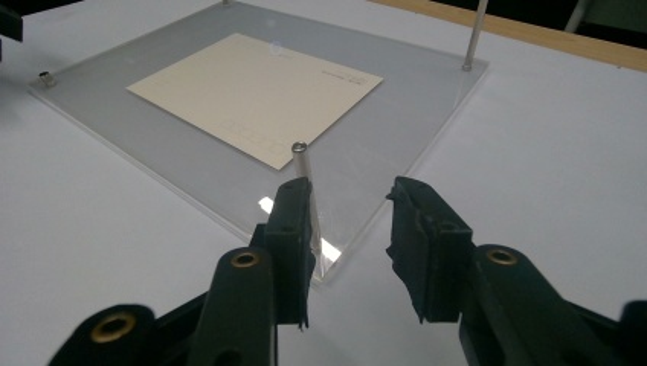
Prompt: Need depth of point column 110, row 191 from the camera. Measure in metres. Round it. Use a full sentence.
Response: Point column 110, row 191 has a depth from the camera of 0.21 metres.

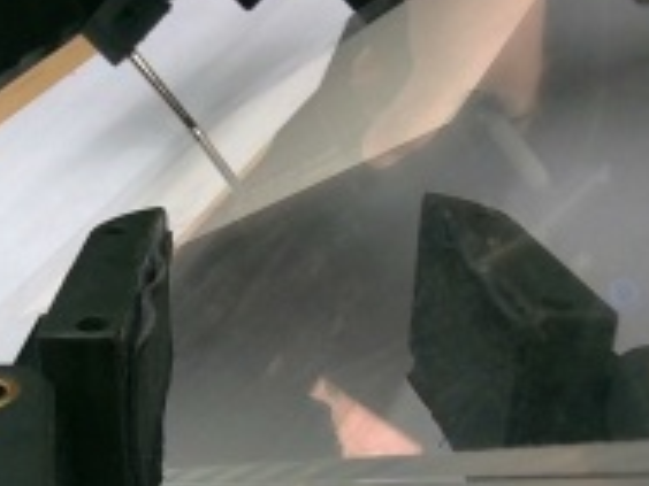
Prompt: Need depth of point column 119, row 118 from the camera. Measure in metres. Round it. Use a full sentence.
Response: Point column 119, row 118 has a depth from the camera of 0.44 metres.

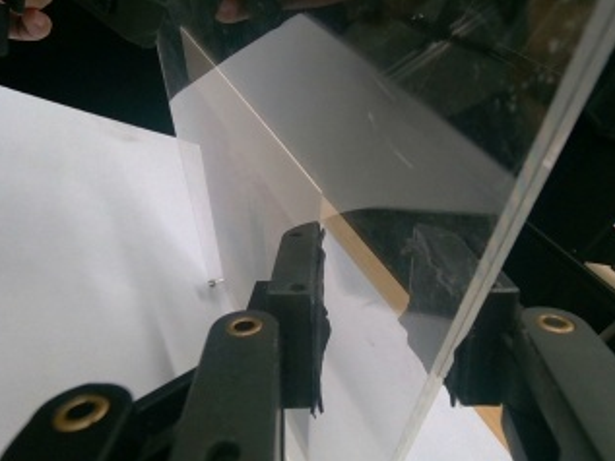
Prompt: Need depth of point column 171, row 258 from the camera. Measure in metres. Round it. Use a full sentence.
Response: Point column 171, row 258 has a depth from the camera of 0.39 metres.

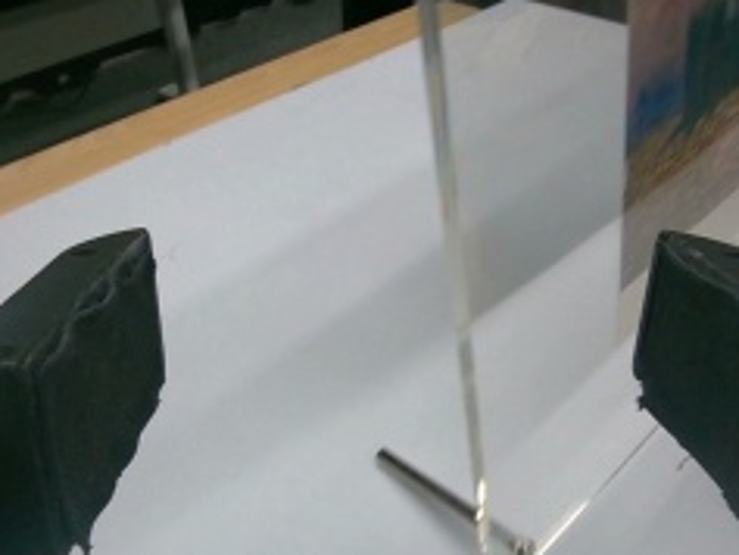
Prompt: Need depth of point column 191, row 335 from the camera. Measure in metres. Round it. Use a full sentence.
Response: Point column 191, row 335 has a depth from the camera of 0.32 metres.

